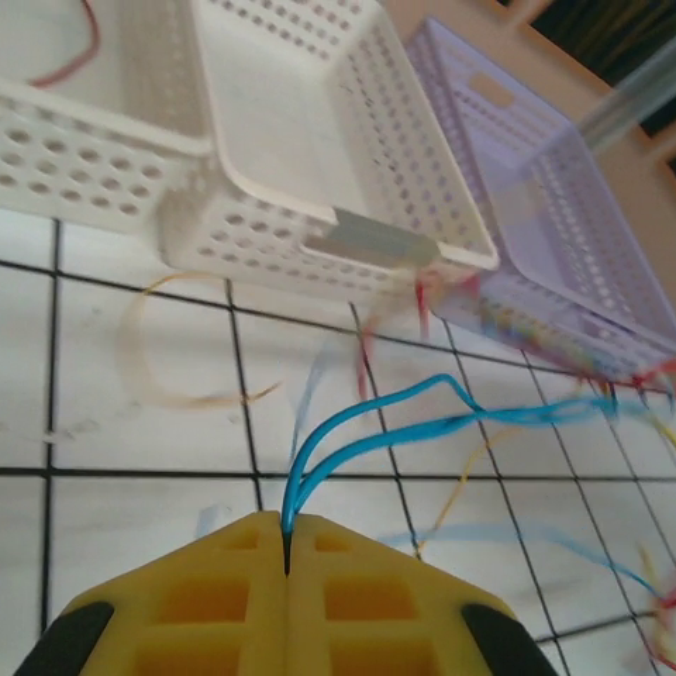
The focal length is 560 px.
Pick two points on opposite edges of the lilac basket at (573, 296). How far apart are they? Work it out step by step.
Real span ~ 36.5 cm
Edge pixels: (413, 41), (587, 373)
Apparent span = sqrt((587 - 413)**2 + (373 - 41)**2) = 375 px
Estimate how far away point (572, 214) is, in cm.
63.2
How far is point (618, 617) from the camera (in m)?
0.384
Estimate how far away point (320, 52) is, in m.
0.506
